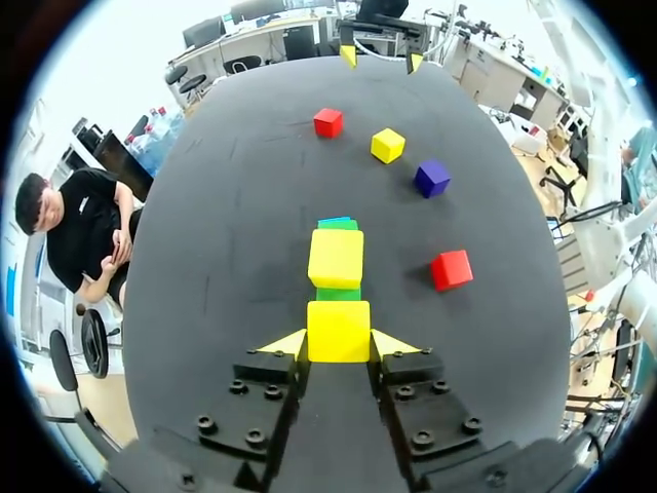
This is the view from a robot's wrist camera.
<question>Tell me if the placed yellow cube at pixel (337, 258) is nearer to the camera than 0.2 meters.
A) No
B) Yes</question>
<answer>B</answer>
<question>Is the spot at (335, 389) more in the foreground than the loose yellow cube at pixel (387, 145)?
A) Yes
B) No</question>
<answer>A</answer>
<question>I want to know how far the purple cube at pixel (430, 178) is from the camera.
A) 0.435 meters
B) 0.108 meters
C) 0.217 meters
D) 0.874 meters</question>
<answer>C</answer>
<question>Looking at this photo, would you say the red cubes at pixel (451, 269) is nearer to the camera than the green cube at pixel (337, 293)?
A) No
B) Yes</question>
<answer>A</answer>
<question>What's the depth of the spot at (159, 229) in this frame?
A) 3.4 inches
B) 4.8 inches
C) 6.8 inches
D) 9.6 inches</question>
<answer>D</answer>
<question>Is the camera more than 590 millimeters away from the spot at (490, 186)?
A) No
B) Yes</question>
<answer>A</answer>
